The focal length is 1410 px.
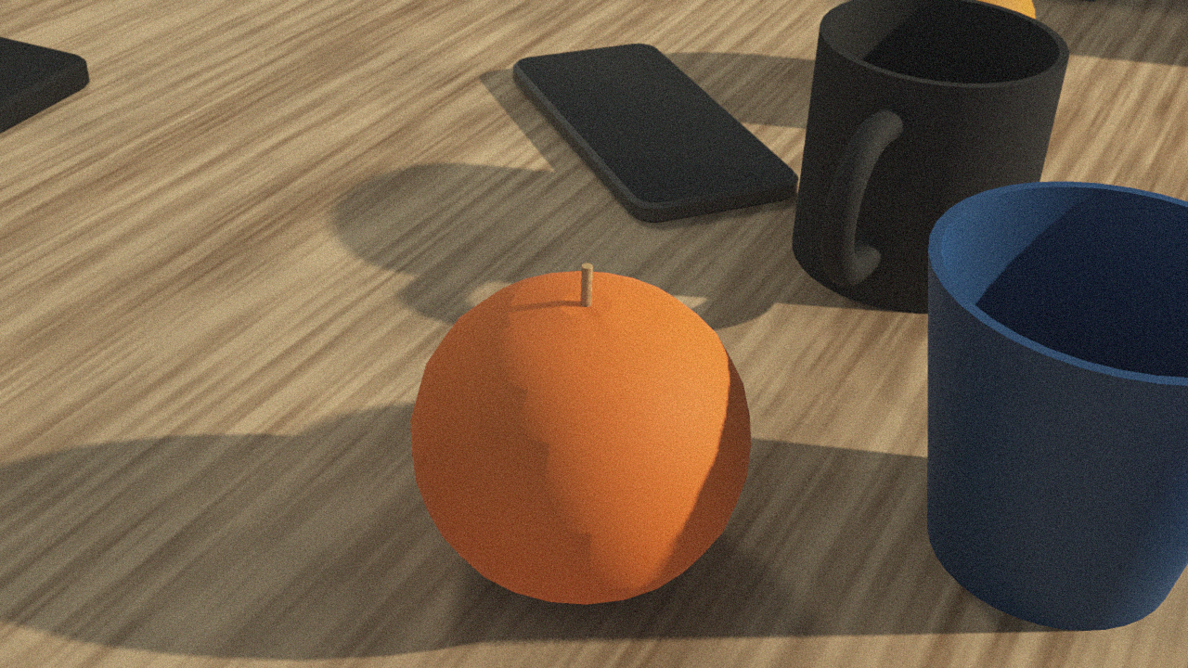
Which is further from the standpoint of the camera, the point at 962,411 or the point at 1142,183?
the point at 1142,183

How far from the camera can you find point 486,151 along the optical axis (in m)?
0.550

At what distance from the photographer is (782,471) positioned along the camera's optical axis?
39.3 cm

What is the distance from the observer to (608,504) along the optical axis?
304mm

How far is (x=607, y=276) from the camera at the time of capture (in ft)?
1.101

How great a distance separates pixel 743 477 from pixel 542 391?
59 mm

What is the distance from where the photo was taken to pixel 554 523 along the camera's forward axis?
0.305 m

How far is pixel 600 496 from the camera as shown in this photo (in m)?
0.303

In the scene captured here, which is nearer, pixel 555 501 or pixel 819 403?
pixel 555 501

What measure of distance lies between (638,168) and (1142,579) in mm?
252

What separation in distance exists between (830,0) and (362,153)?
0.276 m

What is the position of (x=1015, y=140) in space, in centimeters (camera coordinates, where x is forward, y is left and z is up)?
(43.3, -12.9, 5.9)

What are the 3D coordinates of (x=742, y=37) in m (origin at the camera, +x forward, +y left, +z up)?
(0.657, -0.069, 0.138)

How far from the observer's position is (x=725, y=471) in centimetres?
31.9

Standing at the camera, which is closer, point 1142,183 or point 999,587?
point 999,587

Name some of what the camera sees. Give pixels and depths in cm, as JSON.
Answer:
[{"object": "cup", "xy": [1050, 428], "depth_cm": 30.6}, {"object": "phone", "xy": [652, 133], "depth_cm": 55.0}]

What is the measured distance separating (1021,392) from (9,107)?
41.2cm

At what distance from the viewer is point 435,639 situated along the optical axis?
1.102ft
